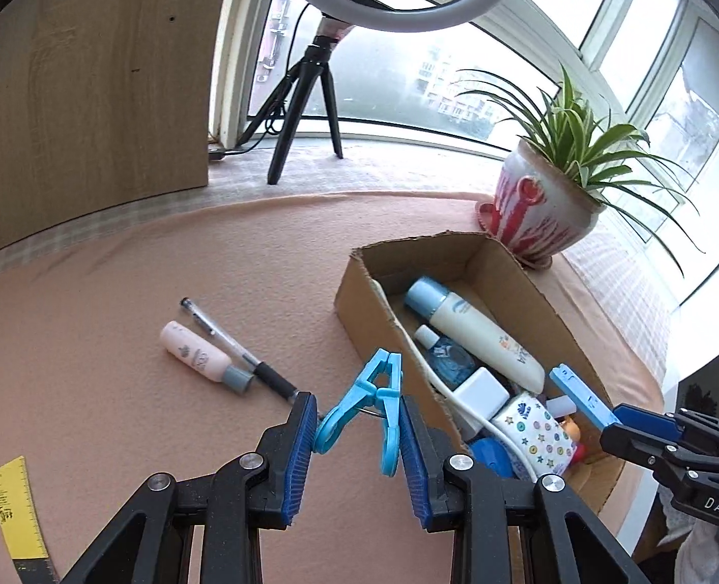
Can you tell how far the table at pixel (125, 288) is from the camera, in centimeters?
=> 21.1
Which is closer to the camera if you compare point (188, 240) and the cardboard box at pixel (354, 298)?
=> cardboard box at pixel (354, 298)
Depth of point (510, 344) from the viewer, in centimeters?
=> 23.6
Camera distance of point (121, 342), in centimeters?
=> 18.2
Distance, the cardboard box at pixel (354, 298) to the table at pixel (125, 288), in centimeters?
=> 19.4
What's the depth to point (375, 161), in centimeters?
=> 48.5
What's the distance to point (117, 264) from the camera position, in centimeters?
=> 22.1
Need depth of point (104, 187) from the camera. Give it in centimeters.
=> 24.5
